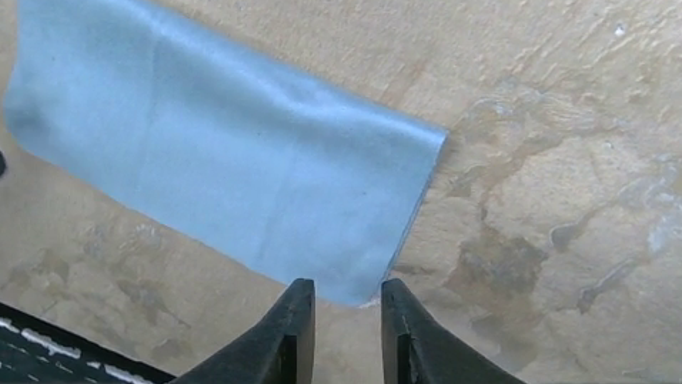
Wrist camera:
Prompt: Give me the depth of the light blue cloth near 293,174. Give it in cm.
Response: I'd estimate 17 cm.

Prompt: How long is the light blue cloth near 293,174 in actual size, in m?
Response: Roughly 0.14 m at its longest.

